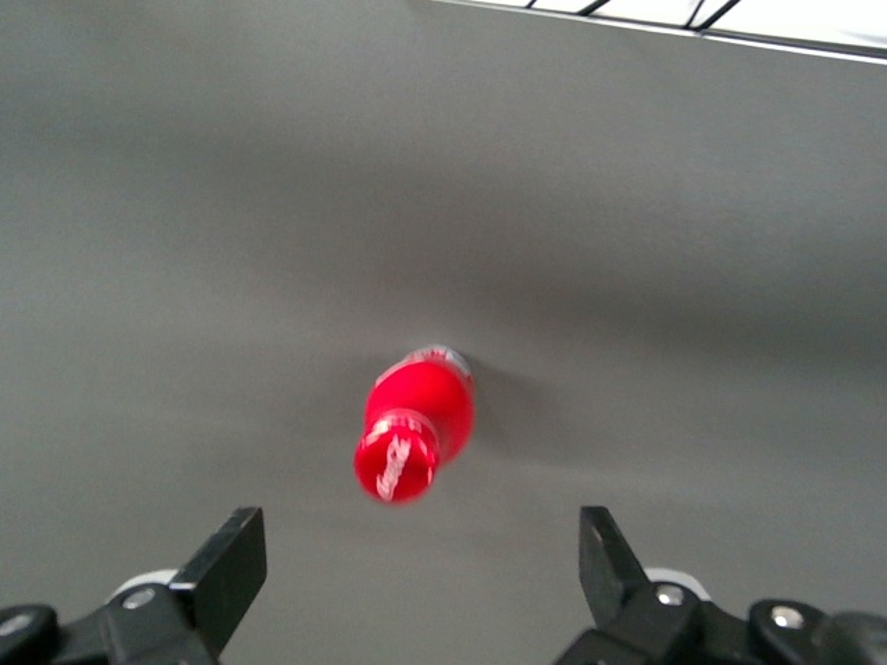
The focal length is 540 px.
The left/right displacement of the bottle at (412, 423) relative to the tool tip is 4 mm to the left.
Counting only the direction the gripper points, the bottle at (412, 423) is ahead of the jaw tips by 43 mm.
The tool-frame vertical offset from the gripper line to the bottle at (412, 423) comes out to 15 mm up.
